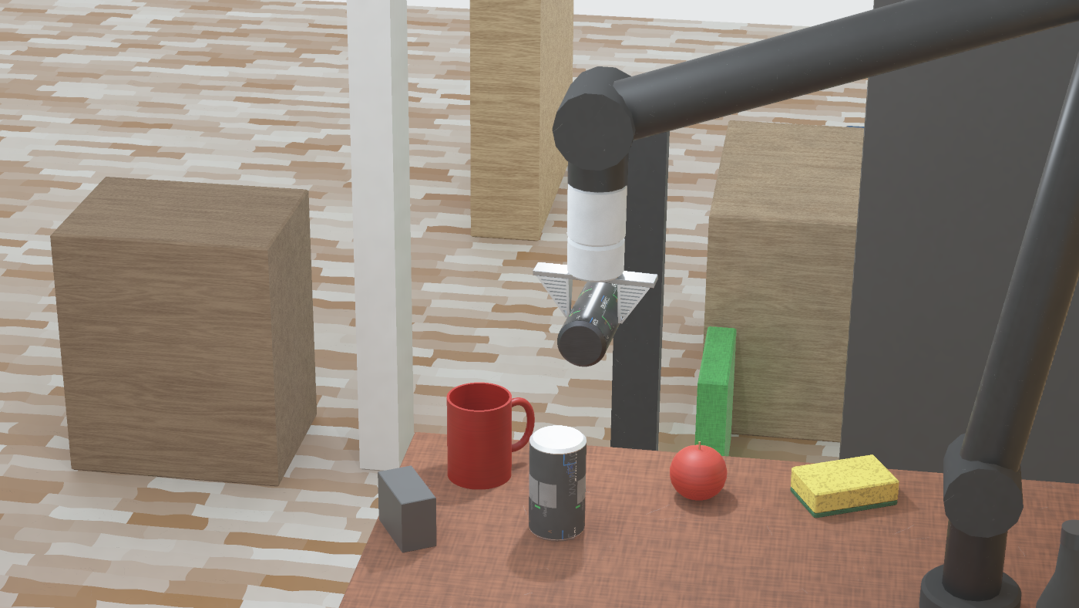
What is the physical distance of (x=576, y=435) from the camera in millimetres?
2476

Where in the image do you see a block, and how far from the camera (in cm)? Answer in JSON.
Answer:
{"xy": [407, 508], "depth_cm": 244.7}

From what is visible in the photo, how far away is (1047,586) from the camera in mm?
2110

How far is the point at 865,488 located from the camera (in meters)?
2.556

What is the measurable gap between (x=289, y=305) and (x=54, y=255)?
428 mm

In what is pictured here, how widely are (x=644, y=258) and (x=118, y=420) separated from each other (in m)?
1.078

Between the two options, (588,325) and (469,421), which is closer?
(588,325)

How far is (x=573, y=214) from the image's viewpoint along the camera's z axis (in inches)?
87.67

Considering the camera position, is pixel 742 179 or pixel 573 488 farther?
pixel 742 179

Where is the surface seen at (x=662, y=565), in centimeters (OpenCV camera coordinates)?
(14.1, 29.9, 245.0)

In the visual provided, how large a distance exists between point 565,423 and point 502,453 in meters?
1.561

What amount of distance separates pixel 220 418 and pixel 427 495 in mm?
1485

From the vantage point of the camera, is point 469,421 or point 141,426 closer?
point 469,421

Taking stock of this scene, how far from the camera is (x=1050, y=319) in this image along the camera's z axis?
217.7cm

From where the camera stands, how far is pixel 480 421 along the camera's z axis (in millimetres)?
2568

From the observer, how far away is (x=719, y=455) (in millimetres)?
2575

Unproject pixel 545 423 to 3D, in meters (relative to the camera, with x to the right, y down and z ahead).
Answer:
(0.011, 0.231, 4.159)

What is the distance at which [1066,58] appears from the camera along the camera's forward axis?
3.238m
